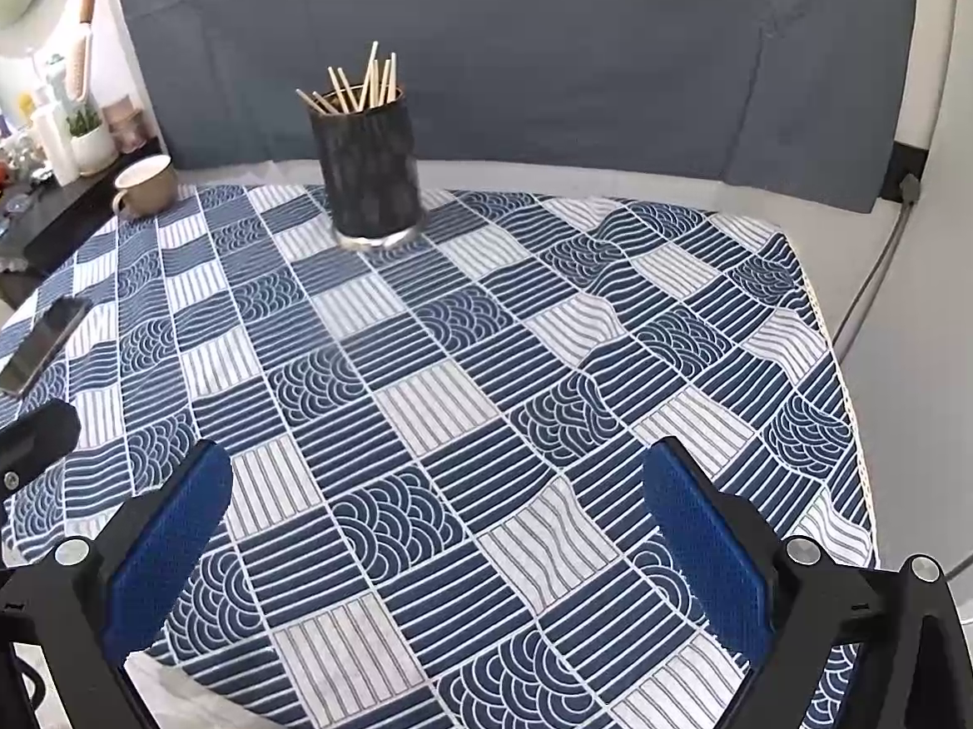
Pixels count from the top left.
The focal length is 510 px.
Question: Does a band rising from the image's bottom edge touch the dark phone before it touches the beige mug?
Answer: yes

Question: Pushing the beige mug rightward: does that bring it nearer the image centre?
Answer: yes

